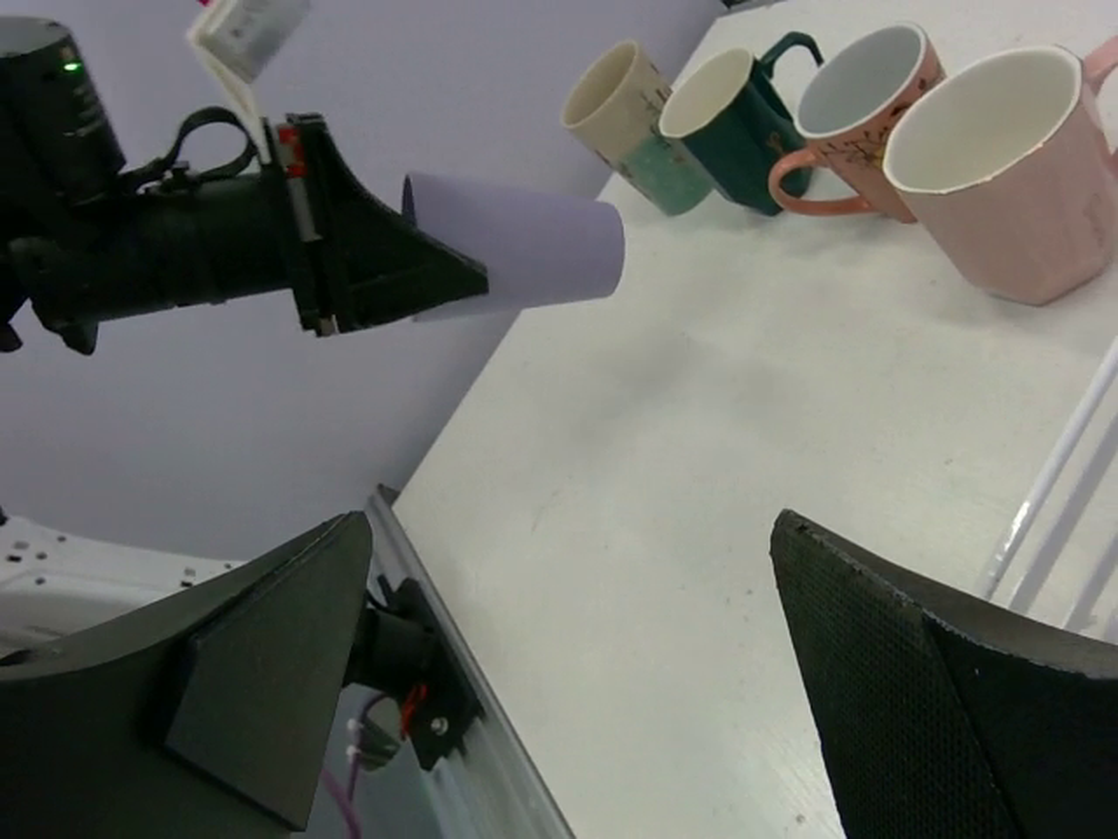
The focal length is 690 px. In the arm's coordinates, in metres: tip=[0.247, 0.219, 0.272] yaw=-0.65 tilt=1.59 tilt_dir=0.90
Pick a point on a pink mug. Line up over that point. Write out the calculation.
Pink mug: at (1019, 191)
Spot straight below the gripper: (994, 759)
Offset right in the image ≈ 0.119 m
Offset up in the image ≈ 0.189 m
Image right, in the arm's axes = (cos(yaw), sin(yaw)) = (cos(-0.65), sin(-0.65)) = (0.796, -0.605)
Image up, in the arm's axes = (-sin(yaw), cos(yaw)) = (0.605, 0.796)
Move = offset right × image right + offset up × image up = 0.119 × (0.796, -0.605) + 0.189 × (0.605, 0.796) = (0.209, 0.078) m
New position = tip + move = (0.247, 0.219) + (0.209, 0.078) = (0.456, 0.297) m
Length of the move = √(0.209² + 0.078²) = 0.223 m
Lined up already (within 0.02 m)? 0.223 ≥ 0.02, so no
